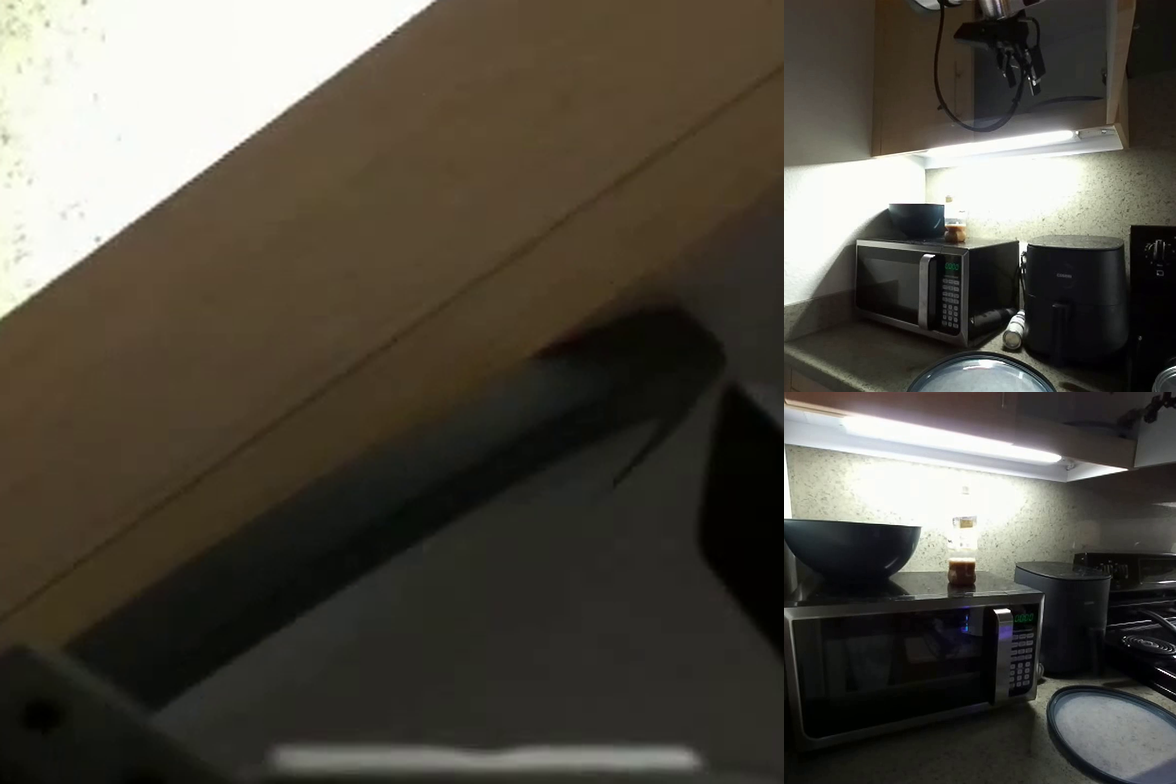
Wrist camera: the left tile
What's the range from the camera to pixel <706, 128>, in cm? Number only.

28.4

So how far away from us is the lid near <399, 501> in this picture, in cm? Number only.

26.4

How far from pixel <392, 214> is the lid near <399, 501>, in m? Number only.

0.057

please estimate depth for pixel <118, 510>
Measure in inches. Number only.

11.0

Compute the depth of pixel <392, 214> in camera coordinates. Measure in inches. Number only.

11.3

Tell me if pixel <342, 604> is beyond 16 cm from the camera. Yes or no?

Yes.

